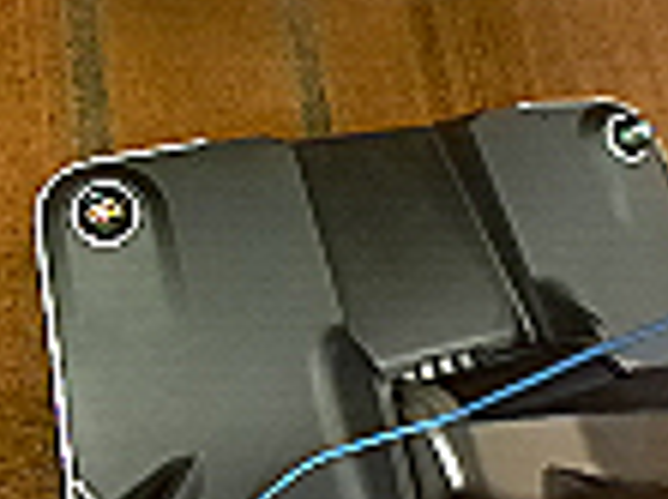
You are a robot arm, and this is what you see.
Estimate how far from the lens the spot at (291, 159) is. Roughly is fine. Tell me briefly.
=> Maybe 485 millimetres.
Tell me if the spot at (321, 201) is beyond 300 millimetres from the camera.
=> yep
At what distance from the camera does the spot at (243, 453) appear? Roughly is fine. Tell me briefly.
=> It's roughly 400 millimetres from the lens.
How far is the spot at (261, 291) away from the spot at (243, 453)? Roughly is fine. Tell me briefly.
=> Roughly 124 millimetres in a straight line.
Between the spot at (634, 75) and the spot at (388, 189), which is at greater depth? Tell me briefly.
=> The farther one is the spot at (634, 75).
What's the z-distance of the spot at (141, 249) from the camera? Roughly is fine. Tell me briefly.
=> Roughly 425 millimetres.
Please report the distance between the lens and the spot at (261, 291). Roughly is fine. Tell me briefly.
=> 441 millimetres or so.
